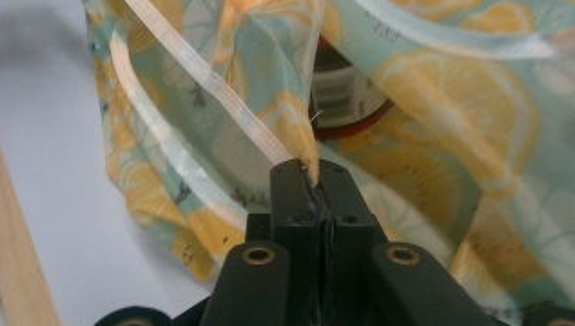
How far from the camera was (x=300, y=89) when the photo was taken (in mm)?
124

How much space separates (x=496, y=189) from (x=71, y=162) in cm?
21.5

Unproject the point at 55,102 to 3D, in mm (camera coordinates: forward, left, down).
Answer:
(258, 155, -41)

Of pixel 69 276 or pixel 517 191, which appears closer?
pixel 517 191

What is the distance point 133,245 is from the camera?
7.38 inches

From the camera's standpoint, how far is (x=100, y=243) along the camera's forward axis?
0.626 feet

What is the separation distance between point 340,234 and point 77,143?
0.207 m

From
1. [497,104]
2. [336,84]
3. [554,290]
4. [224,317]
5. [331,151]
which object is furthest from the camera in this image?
[331,151]

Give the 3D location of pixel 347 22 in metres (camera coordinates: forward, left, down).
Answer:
(0.134, -0.020, -0.047)

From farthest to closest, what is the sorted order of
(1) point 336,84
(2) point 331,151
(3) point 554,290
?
(2) point 331,151 → (1) point 336,84 → (3) point 554,290

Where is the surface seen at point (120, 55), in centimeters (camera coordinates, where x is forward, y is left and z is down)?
(18.3, 7.8, -5.1)

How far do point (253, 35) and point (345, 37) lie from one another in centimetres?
3.2

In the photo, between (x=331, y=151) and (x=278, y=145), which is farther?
(x=331, y=151)

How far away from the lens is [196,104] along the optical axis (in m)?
0.162

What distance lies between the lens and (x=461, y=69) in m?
0.120

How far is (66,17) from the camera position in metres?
0.317

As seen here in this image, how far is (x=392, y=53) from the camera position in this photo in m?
0.127

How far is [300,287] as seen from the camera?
7.9 centimetres

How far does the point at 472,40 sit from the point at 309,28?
0.050m

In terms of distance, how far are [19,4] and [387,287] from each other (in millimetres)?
411

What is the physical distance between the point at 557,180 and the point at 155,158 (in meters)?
0.149

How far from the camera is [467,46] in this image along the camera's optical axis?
0.401ft

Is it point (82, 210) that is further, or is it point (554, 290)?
point (82, 210)
